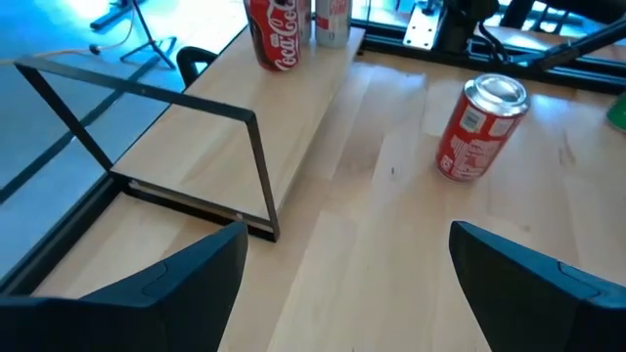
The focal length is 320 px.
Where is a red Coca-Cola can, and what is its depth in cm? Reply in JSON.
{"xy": [272, 14], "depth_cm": 39.5}
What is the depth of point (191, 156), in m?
0.36
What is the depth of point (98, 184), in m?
0.37
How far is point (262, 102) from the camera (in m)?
0.42
